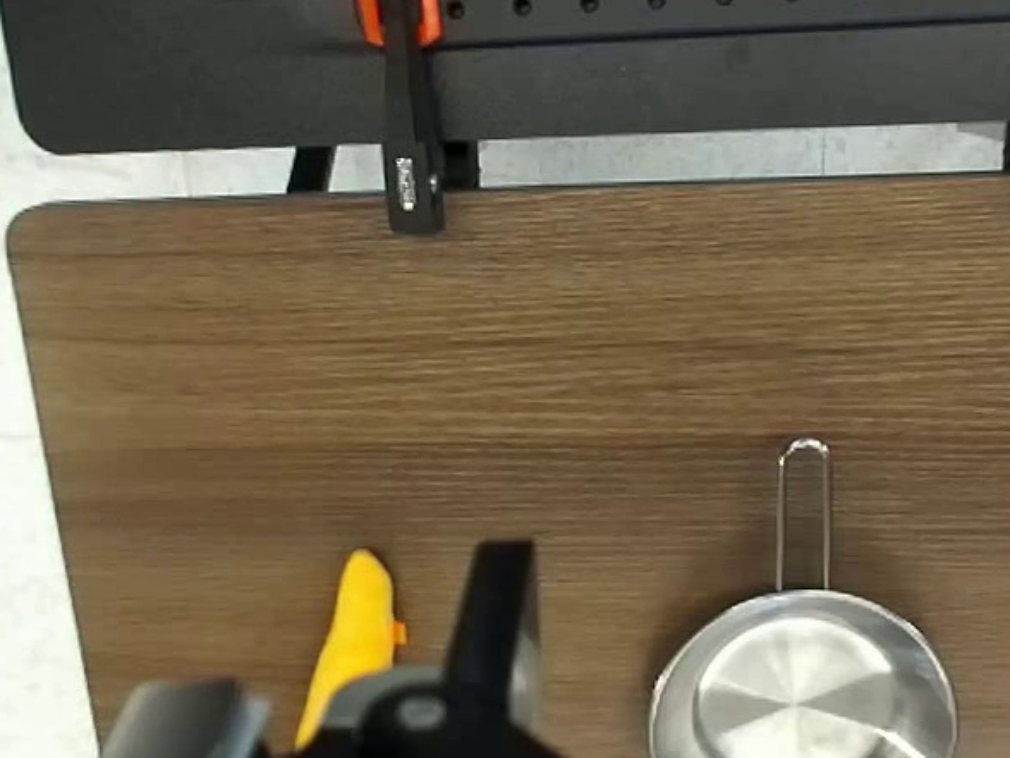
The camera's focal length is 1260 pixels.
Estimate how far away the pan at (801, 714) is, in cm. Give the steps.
Actual size ≈ 11.6 cm
Edges: (725, 610), (957, 737)
Size in the image = √((957 - 725)² + (737 - 610)²) = 264 px
Depth = focal length × actual size / size in the image = 1260 × 11.6 / 264 = 55.4 cm
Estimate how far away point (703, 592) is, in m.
0.566
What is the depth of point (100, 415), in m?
0.546
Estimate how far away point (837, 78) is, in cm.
49.1
